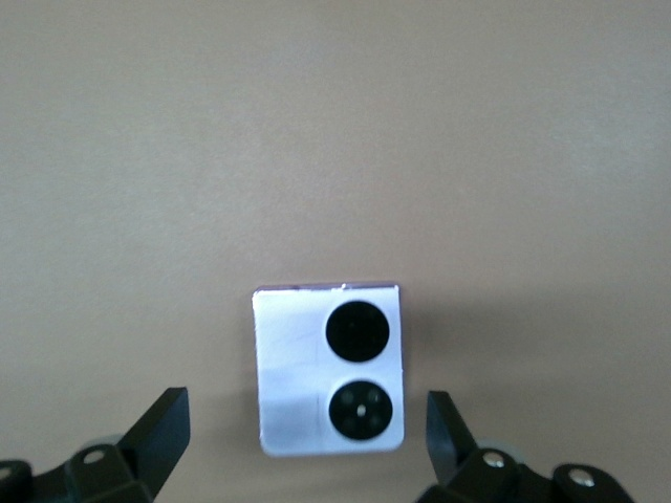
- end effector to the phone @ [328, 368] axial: 4 centimetres.
